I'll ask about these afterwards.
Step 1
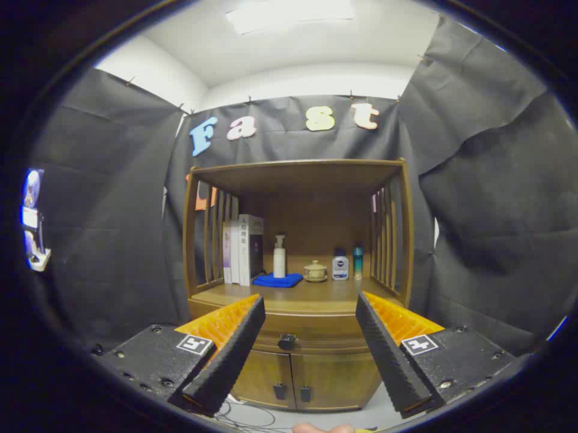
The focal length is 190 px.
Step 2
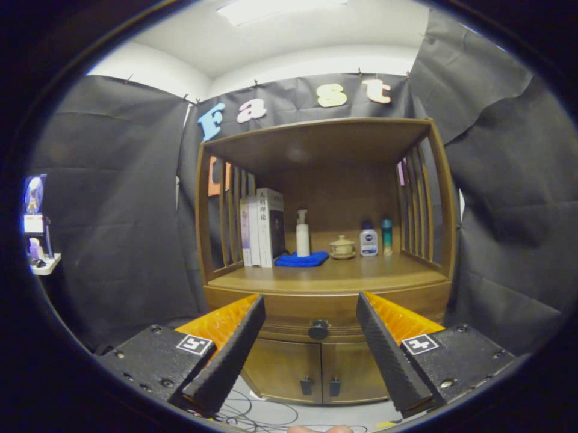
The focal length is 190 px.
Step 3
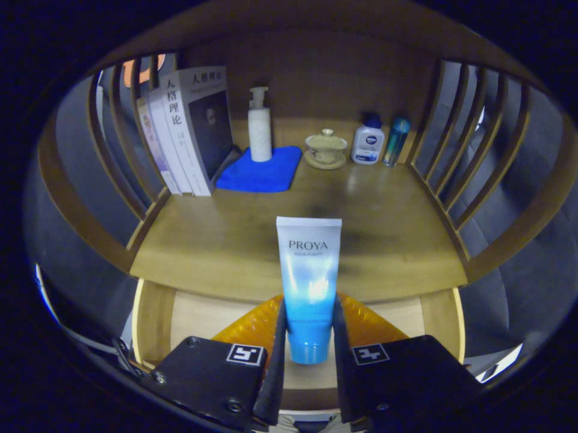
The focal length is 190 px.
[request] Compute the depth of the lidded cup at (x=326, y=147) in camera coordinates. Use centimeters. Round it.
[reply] 33 centimeters
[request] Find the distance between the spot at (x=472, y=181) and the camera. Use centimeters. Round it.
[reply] 47 centimeters
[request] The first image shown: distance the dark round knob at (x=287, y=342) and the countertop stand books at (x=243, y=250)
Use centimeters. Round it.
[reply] 37 centimeters
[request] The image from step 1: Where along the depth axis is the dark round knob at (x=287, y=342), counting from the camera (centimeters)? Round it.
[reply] 32 centimeters
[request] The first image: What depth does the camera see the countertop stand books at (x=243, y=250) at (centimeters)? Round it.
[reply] 61 centimeters
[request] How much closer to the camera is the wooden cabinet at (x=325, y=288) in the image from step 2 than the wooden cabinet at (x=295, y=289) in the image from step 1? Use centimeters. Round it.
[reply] 21 centimeters
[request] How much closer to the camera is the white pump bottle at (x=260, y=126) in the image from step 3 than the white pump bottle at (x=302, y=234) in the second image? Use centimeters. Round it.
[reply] 33 centimeters
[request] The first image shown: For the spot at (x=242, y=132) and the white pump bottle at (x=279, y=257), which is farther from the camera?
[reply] The spot at (x=242, y=132)
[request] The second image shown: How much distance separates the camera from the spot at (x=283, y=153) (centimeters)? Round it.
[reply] 54 centimeters
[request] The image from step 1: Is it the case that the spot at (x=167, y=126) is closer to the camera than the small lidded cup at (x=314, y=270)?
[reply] No
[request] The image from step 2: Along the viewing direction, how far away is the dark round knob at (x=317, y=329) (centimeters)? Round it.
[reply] 28 centimeters
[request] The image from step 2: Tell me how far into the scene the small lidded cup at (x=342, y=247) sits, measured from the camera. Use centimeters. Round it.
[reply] 59 centimeters
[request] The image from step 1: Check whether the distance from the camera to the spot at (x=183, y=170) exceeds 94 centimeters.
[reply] Yes
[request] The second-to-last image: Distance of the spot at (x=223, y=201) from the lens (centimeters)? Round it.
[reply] 52 centimeters
